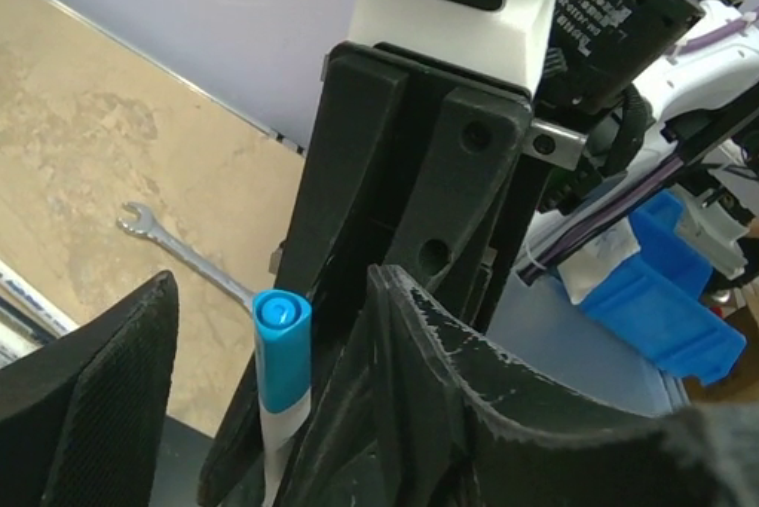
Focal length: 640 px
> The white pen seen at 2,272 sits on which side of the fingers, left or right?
Going by the photo, left.
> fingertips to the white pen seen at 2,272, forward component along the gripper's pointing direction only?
161 mm forward.
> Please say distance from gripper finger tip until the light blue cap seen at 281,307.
About 19 mm.
